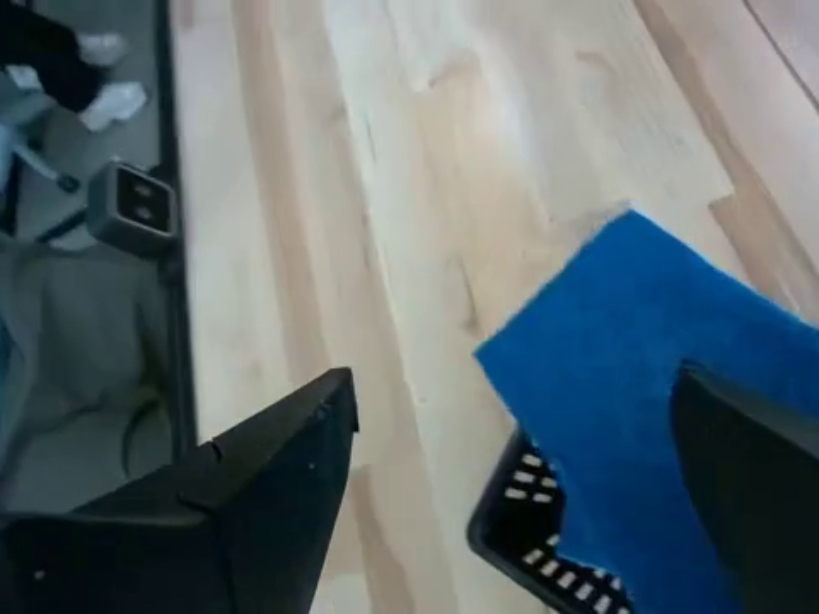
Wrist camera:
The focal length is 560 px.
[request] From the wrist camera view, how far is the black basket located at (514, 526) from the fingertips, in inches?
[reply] Roughly 4.4in
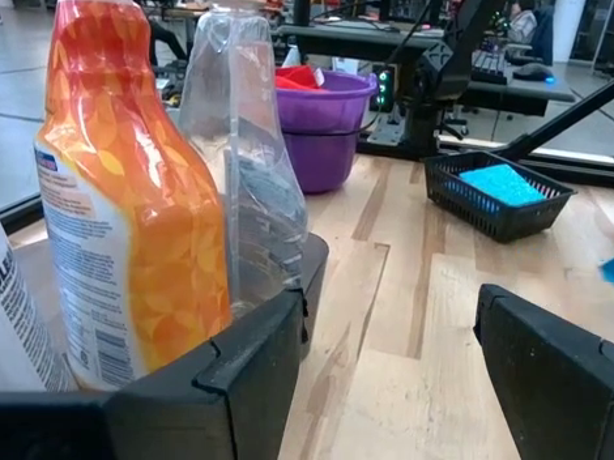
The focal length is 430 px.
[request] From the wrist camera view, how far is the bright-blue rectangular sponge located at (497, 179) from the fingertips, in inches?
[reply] Roughly 17.6in
